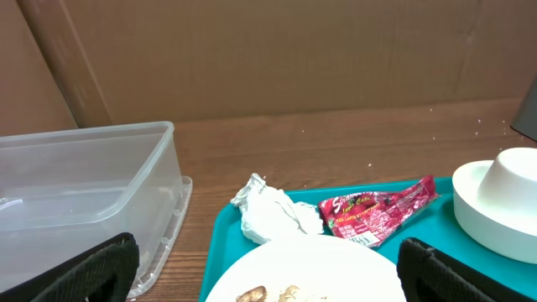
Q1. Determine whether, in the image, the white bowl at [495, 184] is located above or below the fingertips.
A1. above

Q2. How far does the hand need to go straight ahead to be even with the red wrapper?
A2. about 0.170 metres

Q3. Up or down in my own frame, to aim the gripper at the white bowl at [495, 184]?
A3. down

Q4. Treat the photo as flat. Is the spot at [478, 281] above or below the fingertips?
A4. below

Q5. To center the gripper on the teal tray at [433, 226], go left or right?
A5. right

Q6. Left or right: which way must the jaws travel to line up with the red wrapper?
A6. right

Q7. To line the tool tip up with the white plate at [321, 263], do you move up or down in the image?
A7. down

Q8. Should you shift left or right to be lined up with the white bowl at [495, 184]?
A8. right

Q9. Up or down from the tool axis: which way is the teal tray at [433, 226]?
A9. down

